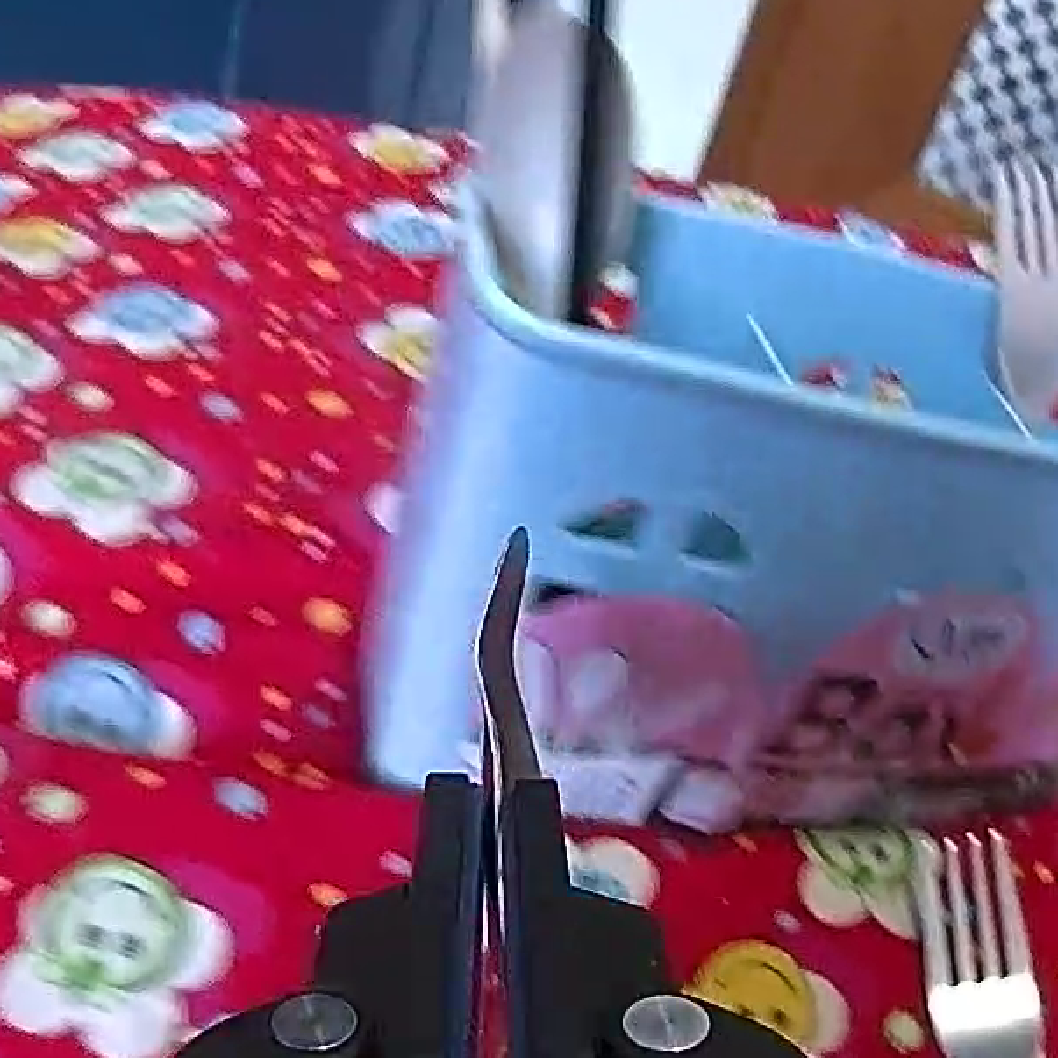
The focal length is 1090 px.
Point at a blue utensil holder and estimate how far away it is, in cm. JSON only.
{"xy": [929, 579], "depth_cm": 18.1}
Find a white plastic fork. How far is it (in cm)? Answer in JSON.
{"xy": [1036, 230], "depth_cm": 21.4}
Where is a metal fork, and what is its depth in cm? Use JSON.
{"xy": [967, 904], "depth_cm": 21.5}
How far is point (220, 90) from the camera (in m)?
0.919
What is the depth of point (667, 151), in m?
1.583
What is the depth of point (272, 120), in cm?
43.5
